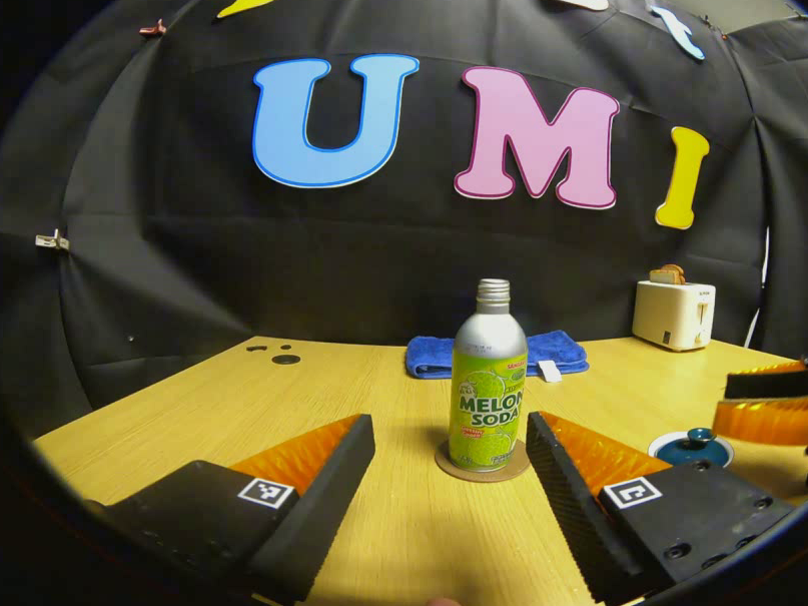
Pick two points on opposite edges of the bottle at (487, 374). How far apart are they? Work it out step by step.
Actual span ≈ 5.7 cm
Endpoints: (452, 372), (523, 377)
Span in pixels = sqrt((523 - 452)^2 + (377 - 372)^2) = 71 px
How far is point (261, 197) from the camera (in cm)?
52.2
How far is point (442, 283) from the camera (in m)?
0.603
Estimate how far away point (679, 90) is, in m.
0.568
